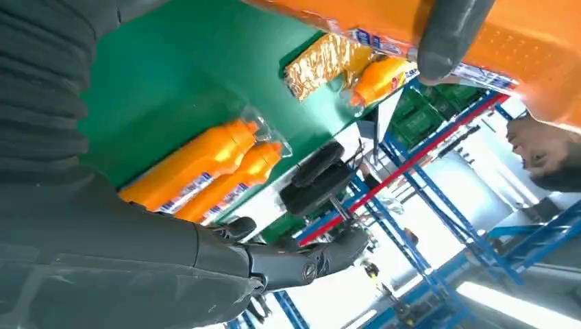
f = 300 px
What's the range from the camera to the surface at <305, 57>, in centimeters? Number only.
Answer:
44.2
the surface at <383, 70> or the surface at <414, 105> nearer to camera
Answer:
surface at <383, 70>
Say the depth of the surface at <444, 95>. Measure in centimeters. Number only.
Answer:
252.5
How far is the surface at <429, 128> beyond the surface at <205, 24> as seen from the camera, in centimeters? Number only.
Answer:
219.2
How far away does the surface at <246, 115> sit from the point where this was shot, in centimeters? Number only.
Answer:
47.3
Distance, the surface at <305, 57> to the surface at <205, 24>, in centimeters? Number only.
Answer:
17.7
